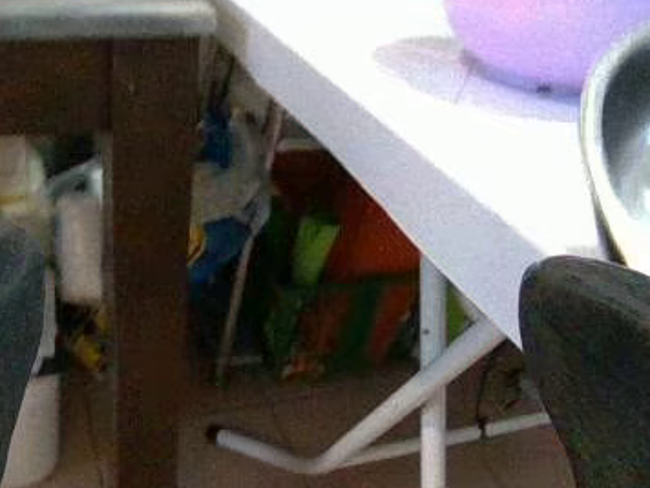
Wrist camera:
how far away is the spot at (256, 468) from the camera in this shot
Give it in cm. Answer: 105.3 cm
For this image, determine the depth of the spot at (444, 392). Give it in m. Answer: 0.726 m
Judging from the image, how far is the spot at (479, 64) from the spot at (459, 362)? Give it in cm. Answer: 30.6 cm
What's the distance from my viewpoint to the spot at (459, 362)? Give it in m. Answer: 0.658 m
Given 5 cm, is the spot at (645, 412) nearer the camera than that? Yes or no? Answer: no
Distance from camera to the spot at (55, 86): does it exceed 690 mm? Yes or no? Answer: no
